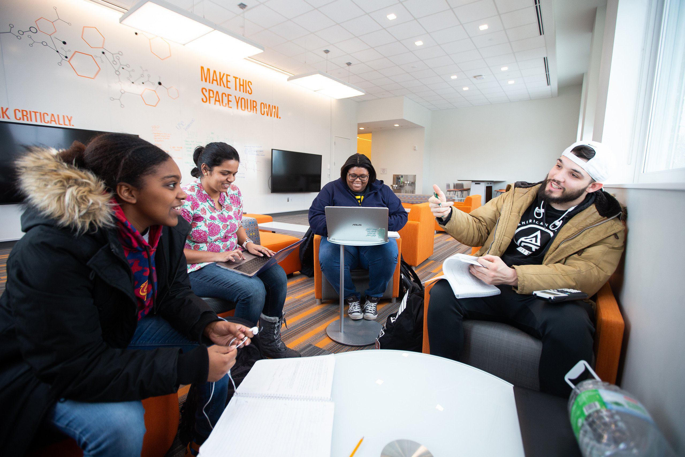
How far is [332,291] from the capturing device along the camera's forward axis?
8.70 ft

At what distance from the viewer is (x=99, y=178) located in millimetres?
834

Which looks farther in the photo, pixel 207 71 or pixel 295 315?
pixel 207 71

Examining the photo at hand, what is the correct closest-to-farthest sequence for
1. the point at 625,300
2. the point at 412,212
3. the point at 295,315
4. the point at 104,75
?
1. the point at 625,300
2. the point at 295,315
3. the point at 412,212
4. the point at 104,75

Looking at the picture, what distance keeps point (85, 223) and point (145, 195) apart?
189 mm

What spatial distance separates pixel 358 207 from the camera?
1.96 metres

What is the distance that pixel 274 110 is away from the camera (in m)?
6.99

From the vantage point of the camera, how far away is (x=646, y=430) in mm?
464

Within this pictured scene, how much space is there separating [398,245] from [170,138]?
4.52 metres

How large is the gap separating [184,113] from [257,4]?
2178 mm

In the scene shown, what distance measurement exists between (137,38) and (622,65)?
580cm

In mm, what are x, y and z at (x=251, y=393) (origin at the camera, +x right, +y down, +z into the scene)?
(-236, 428, 811)

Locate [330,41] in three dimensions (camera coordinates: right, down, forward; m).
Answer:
(-0.21, -3.21, 5.36)

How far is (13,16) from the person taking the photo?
3.58 m

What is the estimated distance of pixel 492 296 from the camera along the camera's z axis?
143 cm

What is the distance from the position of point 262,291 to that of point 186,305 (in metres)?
0.52

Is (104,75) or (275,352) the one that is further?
(104,75)

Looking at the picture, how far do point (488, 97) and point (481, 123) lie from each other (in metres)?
1.09

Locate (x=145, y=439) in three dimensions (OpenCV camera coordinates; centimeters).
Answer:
(-62, 67, 99)

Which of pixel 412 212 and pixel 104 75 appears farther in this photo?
pixel 104 75

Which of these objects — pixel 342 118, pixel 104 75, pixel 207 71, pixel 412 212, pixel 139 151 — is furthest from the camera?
pixel 342 118

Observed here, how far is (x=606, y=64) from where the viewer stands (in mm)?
2492

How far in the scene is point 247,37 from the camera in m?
5.36
